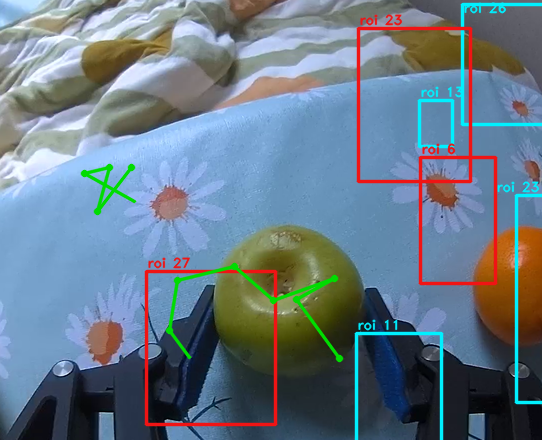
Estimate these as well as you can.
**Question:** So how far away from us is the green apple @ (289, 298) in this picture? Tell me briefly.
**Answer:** In this image, the depth of the green apple @ (289, 298) is roughly 8.7 cm.

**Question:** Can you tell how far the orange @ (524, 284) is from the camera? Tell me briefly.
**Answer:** In camera coordinates, the orange @ (524, 284) has a depth of 9.2 cm.

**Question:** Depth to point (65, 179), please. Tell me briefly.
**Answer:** Measured from the camera, point (65, 179) is 15.7 cm away.

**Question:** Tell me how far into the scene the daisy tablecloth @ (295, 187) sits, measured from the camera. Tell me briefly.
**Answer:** The daisy tablecloth @ (295, 187) has a depth from the camera of 15.5 cm.

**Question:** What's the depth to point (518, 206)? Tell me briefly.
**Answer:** From the viewpoint of this photo, point (518, 206) is 15.3 cm away.

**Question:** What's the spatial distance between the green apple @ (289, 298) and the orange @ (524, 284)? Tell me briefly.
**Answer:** Taking depth into account, the green apple @ (289, 298) and the orange @ (524, 284) are 9.7 cm apart.

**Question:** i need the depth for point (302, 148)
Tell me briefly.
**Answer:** The depth of point (302, 148) is 16.6 cm.

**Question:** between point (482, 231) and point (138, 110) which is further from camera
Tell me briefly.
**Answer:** Between point (482, 231) and point (138, 110), the greater distance from the camera belongs to point (138, 110).

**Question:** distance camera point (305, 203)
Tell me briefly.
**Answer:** The range from the camera to point (305, 203) is 15.2 cm.

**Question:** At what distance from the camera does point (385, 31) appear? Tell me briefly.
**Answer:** The distance from the camera to point (385, 31) is 46.3 cm.

